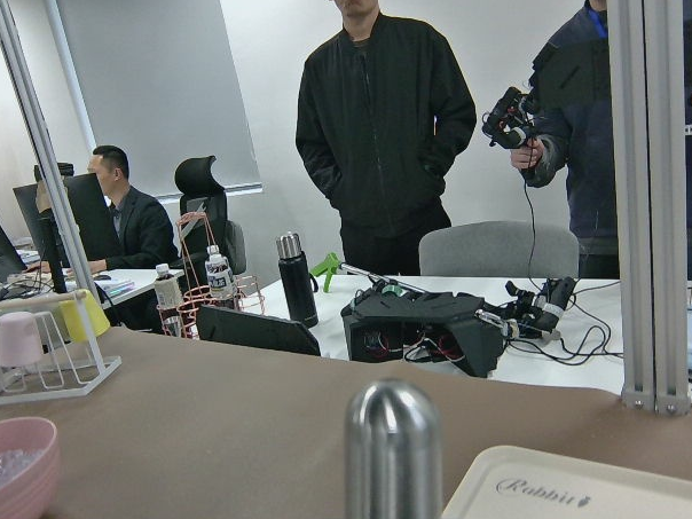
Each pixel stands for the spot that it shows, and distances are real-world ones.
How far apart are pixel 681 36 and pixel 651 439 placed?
1.349 feet

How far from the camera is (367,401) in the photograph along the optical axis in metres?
0.13

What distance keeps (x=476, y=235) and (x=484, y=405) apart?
2.898 ft

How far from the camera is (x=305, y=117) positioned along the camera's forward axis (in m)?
1.85

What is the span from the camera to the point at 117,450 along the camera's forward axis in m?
0.75

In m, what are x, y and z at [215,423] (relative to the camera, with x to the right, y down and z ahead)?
(-0.189, 0.239, 0.770)

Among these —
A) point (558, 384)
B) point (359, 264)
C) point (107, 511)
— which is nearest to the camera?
point (107, 511)

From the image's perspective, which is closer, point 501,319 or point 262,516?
point 262,516

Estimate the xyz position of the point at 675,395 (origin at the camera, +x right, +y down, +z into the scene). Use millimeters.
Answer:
(368, 152, 591)

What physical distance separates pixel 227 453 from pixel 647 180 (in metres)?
0.59

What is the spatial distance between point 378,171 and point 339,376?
1012mm

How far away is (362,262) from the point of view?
6.156 feet

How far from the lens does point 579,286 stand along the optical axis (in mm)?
1282

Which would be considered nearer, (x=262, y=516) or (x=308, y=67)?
(x=262, y=516)

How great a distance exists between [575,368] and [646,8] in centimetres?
62.0

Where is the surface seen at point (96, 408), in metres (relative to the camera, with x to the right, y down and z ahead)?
(-0.419, 0.251, 0.888)

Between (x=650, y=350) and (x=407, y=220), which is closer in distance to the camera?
(x=650, y=350)

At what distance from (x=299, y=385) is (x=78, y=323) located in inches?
17.87

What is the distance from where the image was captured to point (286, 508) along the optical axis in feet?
1.87

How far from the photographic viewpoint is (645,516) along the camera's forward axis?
1.547 ft

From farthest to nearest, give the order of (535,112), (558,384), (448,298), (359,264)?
(359,264) → (535,112) → (448,298) → (558,384)

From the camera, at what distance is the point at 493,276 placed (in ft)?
4.89

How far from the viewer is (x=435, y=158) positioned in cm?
169.4
